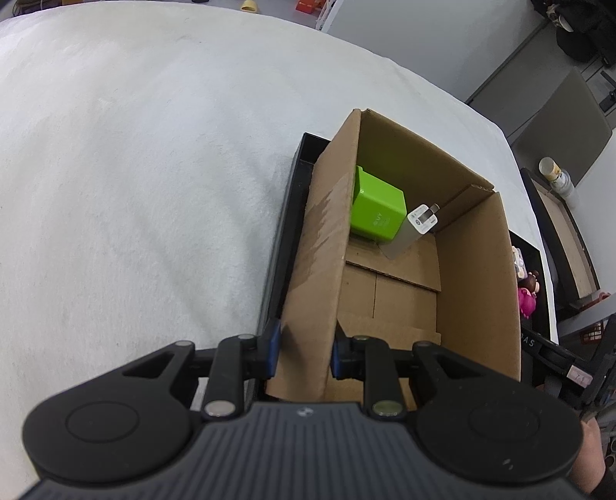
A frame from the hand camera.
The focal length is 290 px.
- Is the white charger plug @ x=418, y=227 more distant from the camera than 40 centimeters? Reply YES or NO.
- NO
- Is the green cube @ x=375, y=210 more distant from the camera than 10 centimeters? Reply YES or NO.
- YES
- Is the point at x=439, y=67 more distant from the camera than 250 centimeters? Reply YES or NO.
- NO
- Is the open cardboard box @ x=316, y=262 more distant from the camera than 12 centimeters? Reply YES or NO.
- YES
